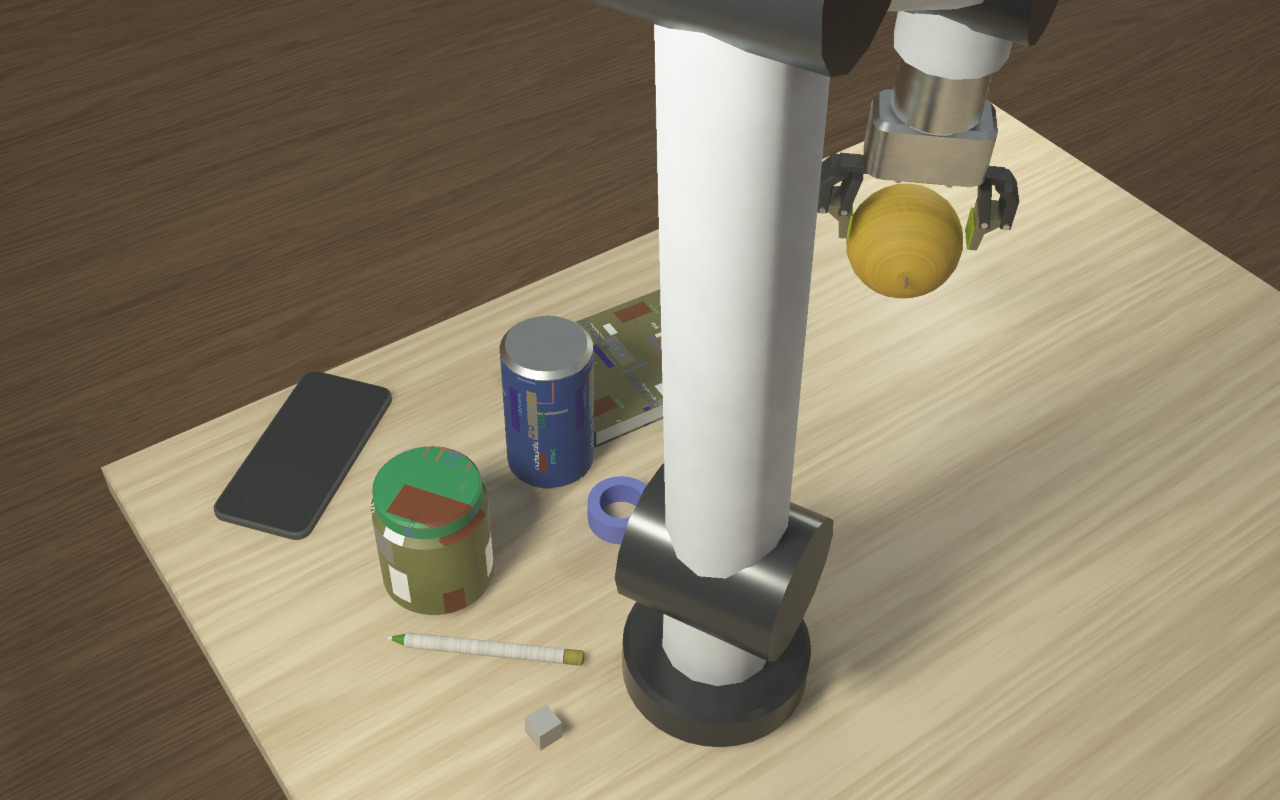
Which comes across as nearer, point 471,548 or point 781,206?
point 781,206

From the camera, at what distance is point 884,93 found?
932 millimetres

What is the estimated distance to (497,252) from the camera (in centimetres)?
235.7

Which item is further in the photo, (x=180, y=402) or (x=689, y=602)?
(x=180, y=402)

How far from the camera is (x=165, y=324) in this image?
2.216 meters

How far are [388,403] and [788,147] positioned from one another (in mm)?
604

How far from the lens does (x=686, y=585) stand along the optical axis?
32.41 inches

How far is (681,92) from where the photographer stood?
561 millimetres

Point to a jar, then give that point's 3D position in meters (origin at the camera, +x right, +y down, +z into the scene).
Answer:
(432, 530), at (-0.134, 0.084, 0.908)

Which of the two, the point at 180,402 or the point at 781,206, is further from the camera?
the point at 180,402

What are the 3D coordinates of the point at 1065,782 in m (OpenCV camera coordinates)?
(0.270, 0.243, 0.892)

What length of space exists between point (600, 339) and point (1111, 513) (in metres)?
0.419

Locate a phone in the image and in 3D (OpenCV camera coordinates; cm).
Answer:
[303,455], at (-25.5, 4.2, 106.5)

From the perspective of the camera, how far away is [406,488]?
36.45 inches

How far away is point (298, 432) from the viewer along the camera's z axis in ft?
3.548

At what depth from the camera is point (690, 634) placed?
2.849 ft

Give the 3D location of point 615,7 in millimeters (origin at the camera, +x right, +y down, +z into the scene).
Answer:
(-9, -152, 544)

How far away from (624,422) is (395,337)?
1182 mm

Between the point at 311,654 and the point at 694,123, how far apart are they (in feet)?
1.753
